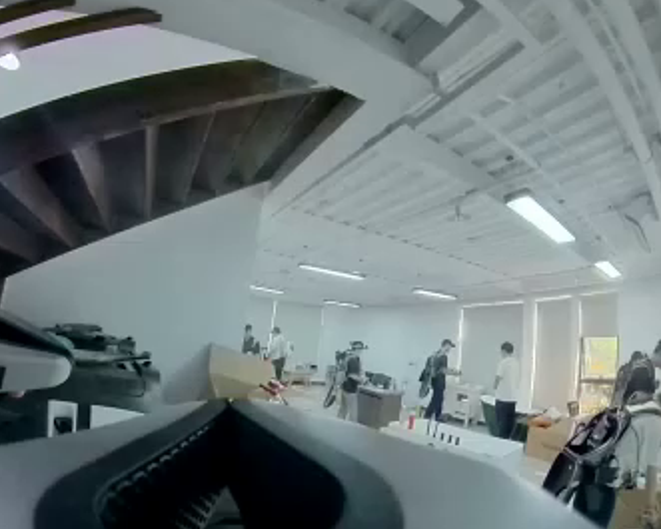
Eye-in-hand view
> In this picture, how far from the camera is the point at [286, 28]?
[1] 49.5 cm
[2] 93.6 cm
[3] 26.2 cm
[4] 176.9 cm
2
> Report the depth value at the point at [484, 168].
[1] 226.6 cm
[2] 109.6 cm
1
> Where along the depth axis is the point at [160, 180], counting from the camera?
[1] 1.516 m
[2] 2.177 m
1
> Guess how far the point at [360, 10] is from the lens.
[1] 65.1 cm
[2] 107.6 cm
2
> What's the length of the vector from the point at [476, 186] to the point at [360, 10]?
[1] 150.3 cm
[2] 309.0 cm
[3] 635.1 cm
1
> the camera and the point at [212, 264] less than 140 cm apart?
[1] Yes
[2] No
2
